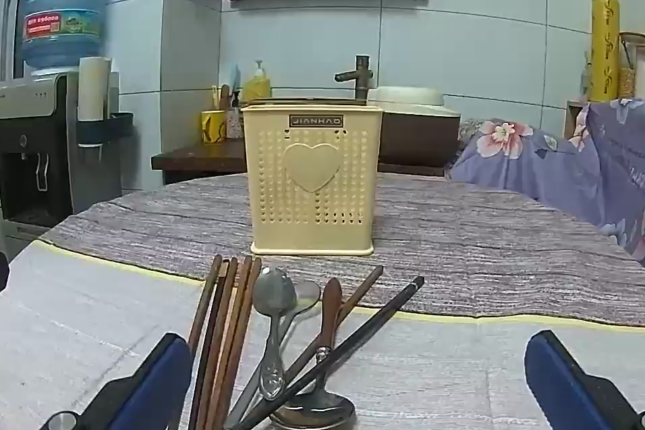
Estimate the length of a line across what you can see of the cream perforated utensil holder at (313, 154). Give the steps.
Actual size ≈ 13.1 cm
Edge pixels: (248, 178), (375, 178)
Size in the image = 375 - 248 = 127 px
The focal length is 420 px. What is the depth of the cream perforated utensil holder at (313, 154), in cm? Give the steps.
Depth = focal length * actual size / size in the image = 420 * 13.1 / 127 = 43.3 cm
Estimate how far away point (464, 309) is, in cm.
34.1
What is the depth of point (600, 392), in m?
0.075
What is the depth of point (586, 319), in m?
0.312
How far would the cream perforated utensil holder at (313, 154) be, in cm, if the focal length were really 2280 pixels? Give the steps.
Depth = focal length * actual size / size in the image = 2280 * 13.1 / 127 = 235.2 cm
